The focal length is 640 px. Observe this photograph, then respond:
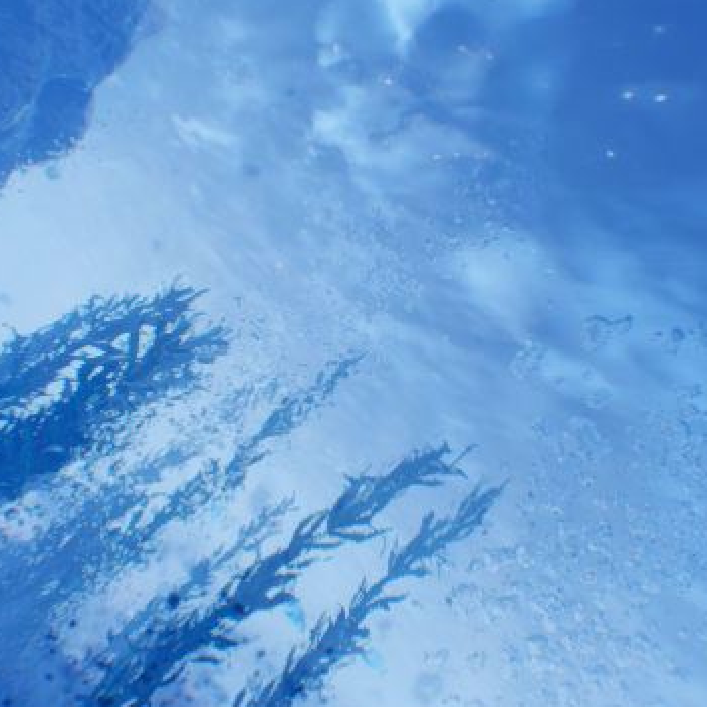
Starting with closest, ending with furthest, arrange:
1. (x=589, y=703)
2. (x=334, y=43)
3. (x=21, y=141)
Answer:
(x=21, y=141), (x=334, y=43), (x=589, y=703)

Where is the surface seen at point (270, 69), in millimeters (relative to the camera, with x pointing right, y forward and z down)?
(-2113, 16567, -7358)

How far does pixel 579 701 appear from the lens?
24914 mm

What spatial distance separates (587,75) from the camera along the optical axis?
393 inches

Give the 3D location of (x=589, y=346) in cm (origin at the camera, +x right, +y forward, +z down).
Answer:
(500, 1340, -16)

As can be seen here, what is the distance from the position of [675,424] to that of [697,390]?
46.4 inches

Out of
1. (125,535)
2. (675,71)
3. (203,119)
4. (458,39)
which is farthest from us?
(203,119)

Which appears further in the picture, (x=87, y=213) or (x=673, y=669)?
(x=87, y=213)

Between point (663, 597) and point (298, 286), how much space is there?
1471 cm

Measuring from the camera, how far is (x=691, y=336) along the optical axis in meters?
11.3

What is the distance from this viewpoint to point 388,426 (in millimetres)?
23852

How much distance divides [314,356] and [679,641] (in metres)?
15.3

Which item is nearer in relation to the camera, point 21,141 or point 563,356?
point 21,141

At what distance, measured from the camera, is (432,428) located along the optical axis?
2117cm

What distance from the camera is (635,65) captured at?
9.32m

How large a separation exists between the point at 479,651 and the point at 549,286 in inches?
933

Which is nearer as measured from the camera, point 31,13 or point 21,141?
point 31,13

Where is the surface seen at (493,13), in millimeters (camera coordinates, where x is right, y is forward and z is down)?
(2369, 10652, -5731)

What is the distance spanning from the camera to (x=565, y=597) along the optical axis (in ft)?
68.2

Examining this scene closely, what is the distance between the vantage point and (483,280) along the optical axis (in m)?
14.8

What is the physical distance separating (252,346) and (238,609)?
73.8 ft

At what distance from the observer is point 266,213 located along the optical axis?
21.6 m

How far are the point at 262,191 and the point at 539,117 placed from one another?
11.6m
